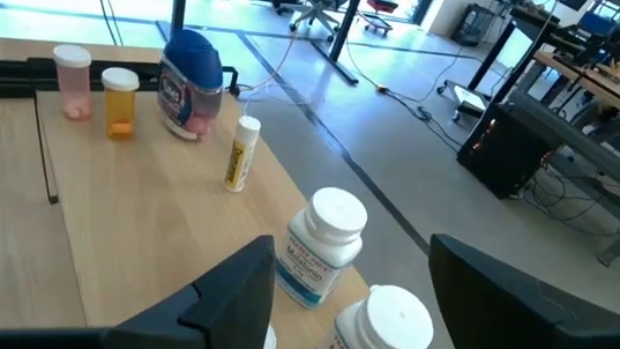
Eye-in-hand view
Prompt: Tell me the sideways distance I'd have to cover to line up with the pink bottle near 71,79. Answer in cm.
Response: Just about 22.5 cm to the left.

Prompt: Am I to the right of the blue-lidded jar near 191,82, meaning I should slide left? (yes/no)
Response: yes

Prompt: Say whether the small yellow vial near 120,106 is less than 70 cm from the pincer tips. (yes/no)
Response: yes

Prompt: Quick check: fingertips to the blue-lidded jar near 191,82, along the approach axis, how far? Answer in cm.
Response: 23.8 cm.

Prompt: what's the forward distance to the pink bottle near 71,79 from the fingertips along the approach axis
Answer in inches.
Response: 9.0 in forward.

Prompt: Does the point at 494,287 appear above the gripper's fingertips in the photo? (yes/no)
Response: No.

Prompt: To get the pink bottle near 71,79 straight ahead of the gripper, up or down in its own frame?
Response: In the gripper's own frame, pointing straight at the pink bottle near 71,79 requires the gripper to move up.

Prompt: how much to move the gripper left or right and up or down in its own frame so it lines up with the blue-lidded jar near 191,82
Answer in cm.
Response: Go 12.6 cm to the left and 2.5 cm up.

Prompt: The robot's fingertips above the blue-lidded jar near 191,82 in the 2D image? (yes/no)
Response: No.

